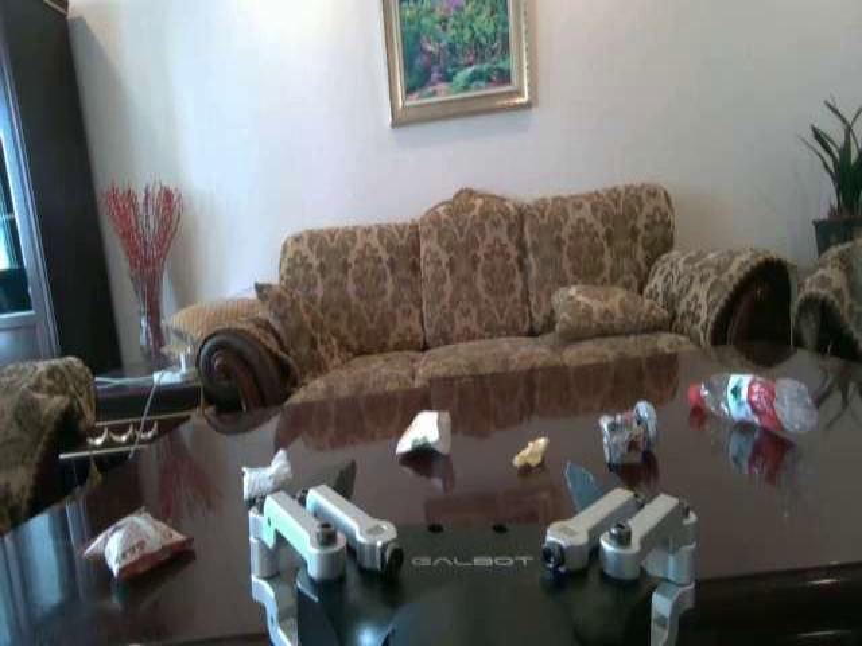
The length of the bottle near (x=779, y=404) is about 0.214 metres.
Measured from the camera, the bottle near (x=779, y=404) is 0.696 metres away.
